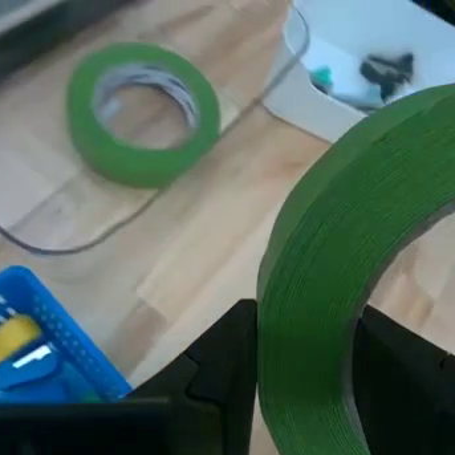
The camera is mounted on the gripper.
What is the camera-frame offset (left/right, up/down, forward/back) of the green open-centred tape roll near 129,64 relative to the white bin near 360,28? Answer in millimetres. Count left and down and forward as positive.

(208, 77, -95)

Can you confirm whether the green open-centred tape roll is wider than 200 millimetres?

nope

